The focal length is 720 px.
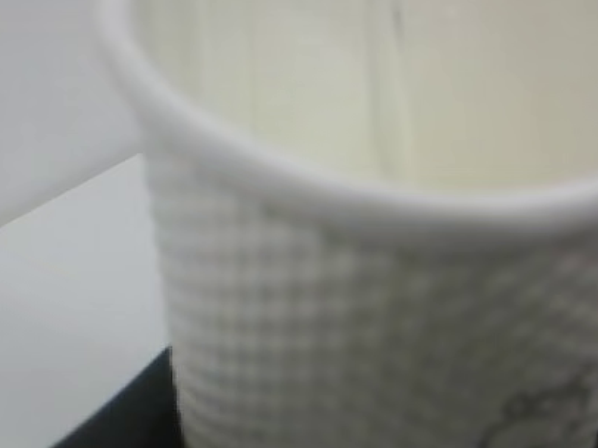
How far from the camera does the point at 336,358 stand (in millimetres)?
67

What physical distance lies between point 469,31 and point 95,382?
0.35 meters

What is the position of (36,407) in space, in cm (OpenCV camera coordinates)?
(-13.6, 9.5, 39.7)

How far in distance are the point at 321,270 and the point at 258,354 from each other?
0.01 metres

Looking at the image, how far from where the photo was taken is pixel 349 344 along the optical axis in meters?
0.07

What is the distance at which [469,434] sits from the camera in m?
0.07

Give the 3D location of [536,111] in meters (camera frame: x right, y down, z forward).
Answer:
(0.038, -0.018, 0.112)

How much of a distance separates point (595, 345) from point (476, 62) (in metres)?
0.06

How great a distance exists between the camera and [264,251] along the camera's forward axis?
6.4 cm

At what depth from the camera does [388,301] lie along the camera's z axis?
0.204 ft

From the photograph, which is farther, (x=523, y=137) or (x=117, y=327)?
(x=117, y=327)

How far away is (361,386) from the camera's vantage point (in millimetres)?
68

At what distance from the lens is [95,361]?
1.396 feet

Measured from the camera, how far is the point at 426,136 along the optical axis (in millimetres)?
126

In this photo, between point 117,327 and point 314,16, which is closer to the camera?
point 314,16

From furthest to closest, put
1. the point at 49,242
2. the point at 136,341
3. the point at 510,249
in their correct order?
the point at 49,242 > the point at 136,341 > the point at 510,249

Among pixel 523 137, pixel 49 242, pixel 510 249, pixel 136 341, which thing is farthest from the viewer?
pixel 49 242

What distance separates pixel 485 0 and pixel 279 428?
7.3cm

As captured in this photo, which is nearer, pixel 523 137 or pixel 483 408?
pixel 483 408

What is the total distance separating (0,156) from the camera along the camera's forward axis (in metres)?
0.59

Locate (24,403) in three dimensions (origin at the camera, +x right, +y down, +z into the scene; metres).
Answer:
(-0.143, 0.094, 0.401)

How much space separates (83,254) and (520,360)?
497 millimetres
